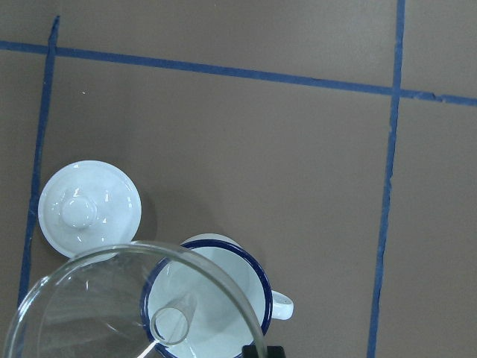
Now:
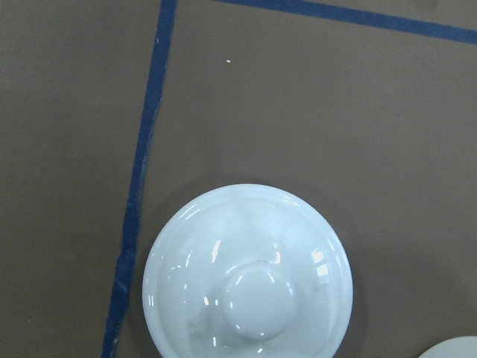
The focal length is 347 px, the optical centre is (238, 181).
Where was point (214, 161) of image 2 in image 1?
[77, 148]
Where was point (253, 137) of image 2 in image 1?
[98, 134]
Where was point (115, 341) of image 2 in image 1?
[30, 238]
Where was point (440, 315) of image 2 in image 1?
[196, 223]
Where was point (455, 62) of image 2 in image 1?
[214, 87]
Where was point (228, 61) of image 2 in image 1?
[84, 93]
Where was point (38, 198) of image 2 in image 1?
out of view
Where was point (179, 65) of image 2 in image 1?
[57, 96]
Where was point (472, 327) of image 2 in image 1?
[214, 229]
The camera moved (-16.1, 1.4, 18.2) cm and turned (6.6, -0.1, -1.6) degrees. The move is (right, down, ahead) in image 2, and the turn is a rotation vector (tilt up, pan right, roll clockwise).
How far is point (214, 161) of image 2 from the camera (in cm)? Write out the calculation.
Same point in image 1: (77, 148)
Lens distortion: small
Corrected for the turn = (77, 148) rotated by (-6.6, 0.1, 1.6) degrees = (79, 184)
Disparity in x = 79 - 214 = -135 px
Pixels from centre = 79 - 238 = -159 px
Depth = (focal length * move right - pixels from centre * move ahead) / disparity = (347 * (-16.1) - (-159) * 18.2) / (-135) = (-5586.7 - (-2893.8)) / (-135) = -2692.9 / (-135) = 19.9 cm
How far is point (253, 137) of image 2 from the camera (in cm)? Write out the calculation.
Same point in image 1: (98, 134)
Lens distortion: small
Corrected for the turn = (98, 134) rotated by (-6.6, 0.1, 1.6) degrees = (101, 170)
Disparity in x = 101 - 253 = -152 px
Pixels from centre = 101 - 238 = -137 px
Depth = (focal length * move right - pixels from centre * move ahead) / disparity = (347 * (-16.1) - (-137) * 18.2) / (-152) = (-5586.7 - (-2493.4)) / (-152) = -3093.3 / (-152) = 20.4 cm
